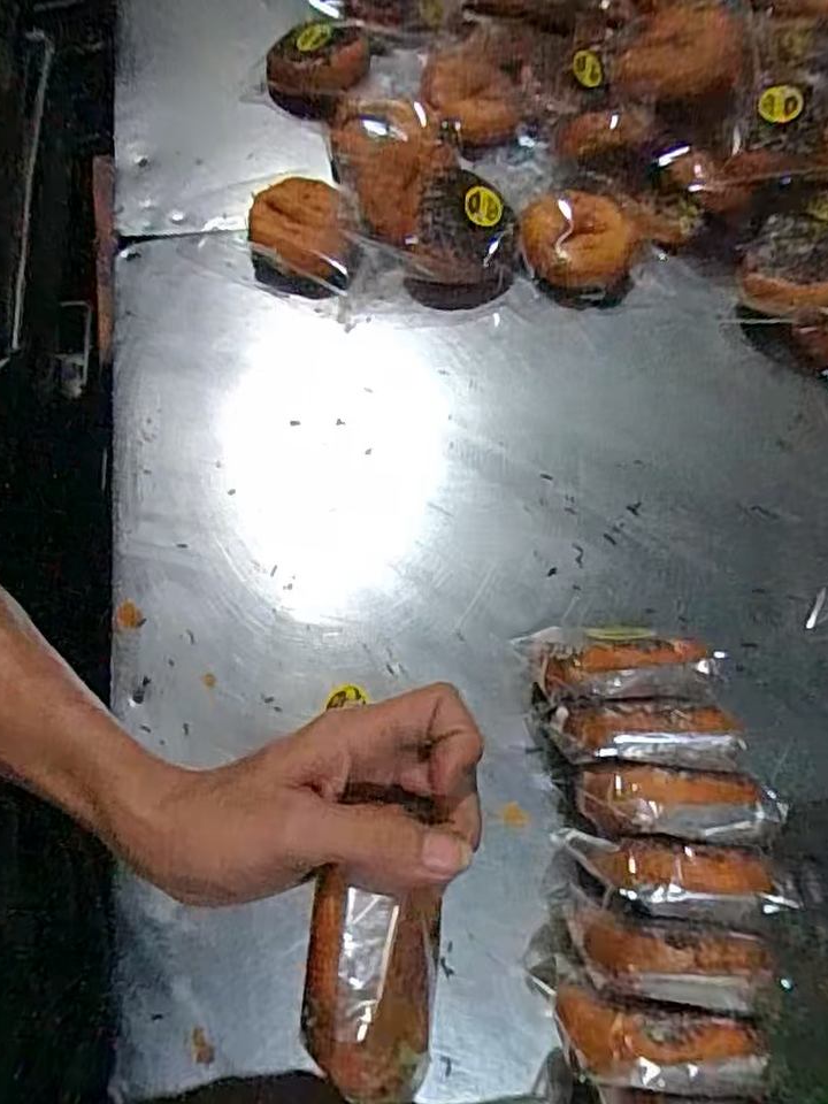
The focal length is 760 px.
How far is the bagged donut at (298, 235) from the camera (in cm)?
64.6
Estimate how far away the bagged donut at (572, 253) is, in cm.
64.8
